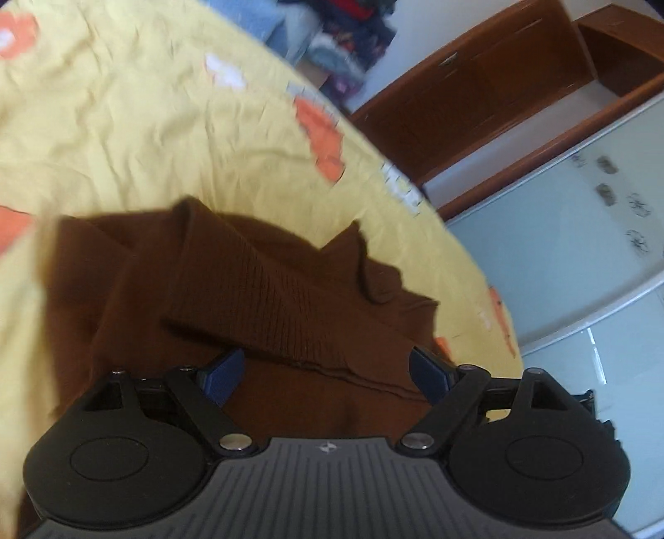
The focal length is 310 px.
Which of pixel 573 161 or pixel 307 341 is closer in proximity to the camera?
pixel 307 341

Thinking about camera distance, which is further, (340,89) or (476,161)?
(476,161)

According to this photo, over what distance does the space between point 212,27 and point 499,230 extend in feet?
4.254

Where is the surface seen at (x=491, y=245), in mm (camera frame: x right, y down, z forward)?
(715, -128, 1209)

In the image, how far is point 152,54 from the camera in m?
0.186

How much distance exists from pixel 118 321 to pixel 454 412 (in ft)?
0.401

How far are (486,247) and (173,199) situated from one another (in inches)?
52.23

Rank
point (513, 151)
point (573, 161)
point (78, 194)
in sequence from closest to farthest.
1. point (78, 194)
2. point (573, 161)
3. point (513, 151)

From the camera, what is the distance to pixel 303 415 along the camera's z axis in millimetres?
146

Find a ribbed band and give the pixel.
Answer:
(286, 307)

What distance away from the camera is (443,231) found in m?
0.526

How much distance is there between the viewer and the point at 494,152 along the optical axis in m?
2.028

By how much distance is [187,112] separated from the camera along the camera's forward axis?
194 millimetres

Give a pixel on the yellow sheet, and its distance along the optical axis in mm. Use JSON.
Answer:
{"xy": [124, 124], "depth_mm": 148}

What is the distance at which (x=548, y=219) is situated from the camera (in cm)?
101.5

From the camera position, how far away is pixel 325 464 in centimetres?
5.2

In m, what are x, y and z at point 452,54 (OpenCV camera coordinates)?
(0.846, -1.488, 1.574)

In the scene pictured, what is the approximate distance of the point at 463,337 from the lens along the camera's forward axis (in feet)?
1.284

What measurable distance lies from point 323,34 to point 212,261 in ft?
5.707
